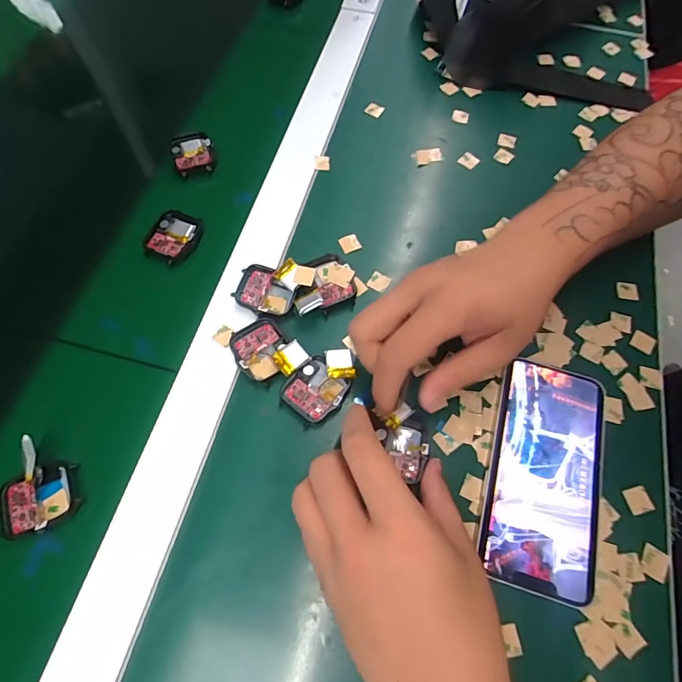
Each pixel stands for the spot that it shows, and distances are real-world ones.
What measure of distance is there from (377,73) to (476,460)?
411 mm

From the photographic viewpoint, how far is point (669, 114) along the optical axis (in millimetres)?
295

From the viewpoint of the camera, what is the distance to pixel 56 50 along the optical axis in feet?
3.440

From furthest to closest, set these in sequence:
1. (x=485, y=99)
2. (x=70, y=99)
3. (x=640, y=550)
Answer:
(x=70, y=99)
(x=485, y=99)
(x=640, y=550)

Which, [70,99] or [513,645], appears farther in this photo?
[70,99]

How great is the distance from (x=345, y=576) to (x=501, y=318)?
0.519 feet

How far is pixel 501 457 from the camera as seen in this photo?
27.6 cm

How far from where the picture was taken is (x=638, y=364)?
1.031 feet

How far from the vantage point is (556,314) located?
328 mm

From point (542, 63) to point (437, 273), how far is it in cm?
38.1

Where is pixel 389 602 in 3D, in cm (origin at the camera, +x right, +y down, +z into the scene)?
(2.2, 11.9, 19.1)

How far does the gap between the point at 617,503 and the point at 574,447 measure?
4.4cm

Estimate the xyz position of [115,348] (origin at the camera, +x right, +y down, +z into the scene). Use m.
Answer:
(-0.167, 0.006, 0.310)

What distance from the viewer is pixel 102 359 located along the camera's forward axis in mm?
306

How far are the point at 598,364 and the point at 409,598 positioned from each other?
8.96 inches

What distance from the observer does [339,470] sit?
8.81 inches

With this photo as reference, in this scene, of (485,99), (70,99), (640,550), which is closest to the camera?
(640,550)

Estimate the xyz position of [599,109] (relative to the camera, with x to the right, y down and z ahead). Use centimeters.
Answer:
(26.4, -23.7, 42.8)

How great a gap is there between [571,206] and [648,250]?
11.0 centimetres

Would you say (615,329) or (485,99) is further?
(485,99)

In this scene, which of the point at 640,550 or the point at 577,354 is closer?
the point at 640,550

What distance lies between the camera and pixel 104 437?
283 millimetres

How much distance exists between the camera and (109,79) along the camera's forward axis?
2.536ft
